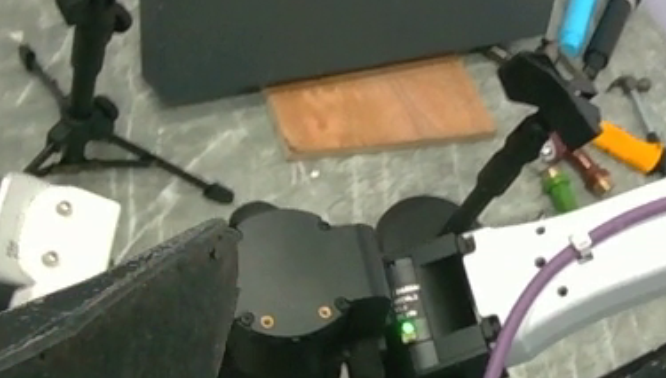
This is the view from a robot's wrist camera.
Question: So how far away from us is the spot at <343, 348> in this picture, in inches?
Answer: 13.8

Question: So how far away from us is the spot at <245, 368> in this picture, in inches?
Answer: 13.2

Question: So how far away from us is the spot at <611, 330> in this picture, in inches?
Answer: 26.6

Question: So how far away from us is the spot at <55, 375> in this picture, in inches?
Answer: 3.7

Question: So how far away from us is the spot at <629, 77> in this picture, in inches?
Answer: 34.7

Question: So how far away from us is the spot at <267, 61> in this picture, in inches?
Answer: 26.2

